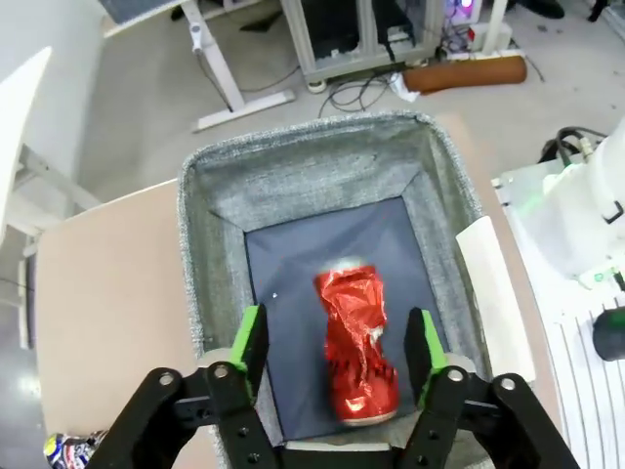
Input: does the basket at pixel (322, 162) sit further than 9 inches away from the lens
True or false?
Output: true
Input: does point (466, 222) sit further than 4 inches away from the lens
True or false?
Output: true
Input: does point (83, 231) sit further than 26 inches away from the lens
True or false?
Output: false
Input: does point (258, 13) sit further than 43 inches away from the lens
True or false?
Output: true
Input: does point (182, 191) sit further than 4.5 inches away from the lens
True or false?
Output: true
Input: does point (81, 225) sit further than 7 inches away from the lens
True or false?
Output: true
